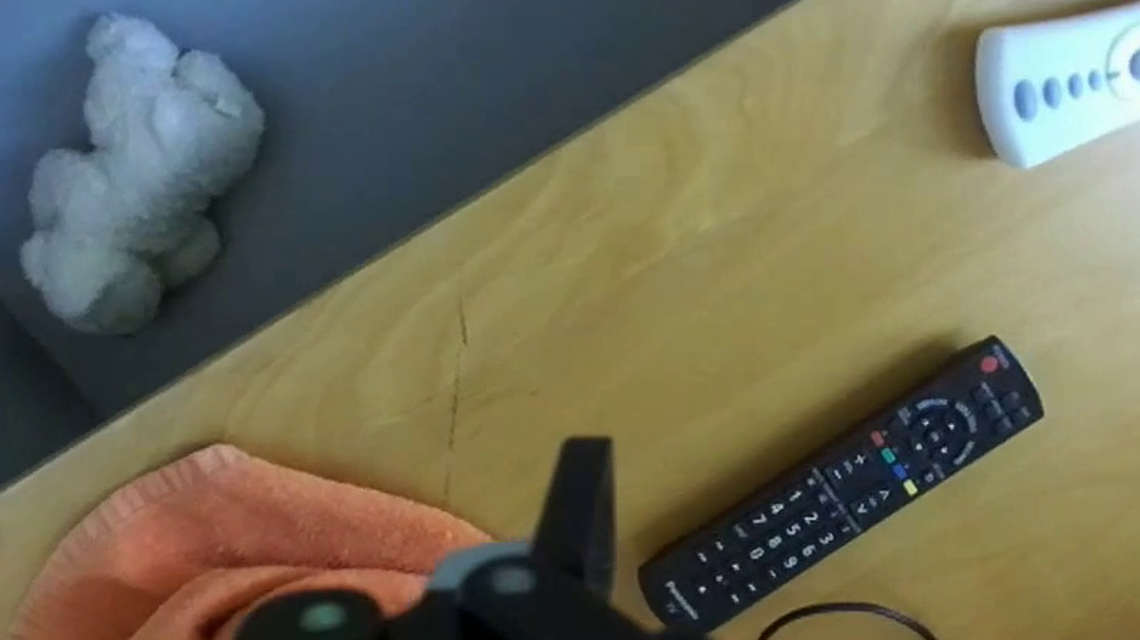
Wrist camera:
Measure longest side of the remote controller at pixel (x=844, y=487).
21.1 cm
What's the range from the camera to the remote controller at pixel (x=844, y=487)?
50.2 cm
